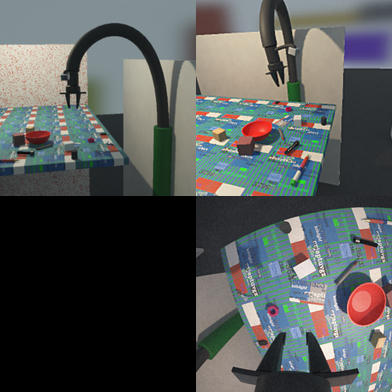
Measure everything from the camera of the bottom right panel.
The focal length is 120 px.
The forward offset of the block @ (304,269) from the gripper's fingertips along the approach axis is 14 cm.
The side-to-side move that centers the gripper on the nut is 7 cm left.
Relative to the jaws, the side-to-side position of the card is 2 cm right.
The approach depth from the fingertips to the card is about 15 cm.
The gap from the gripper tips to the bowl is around 23 cm.
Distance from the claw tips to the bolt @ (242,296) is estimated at 21 cm.
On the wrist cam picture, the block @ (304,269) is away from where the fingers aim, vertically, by 5 cm up.
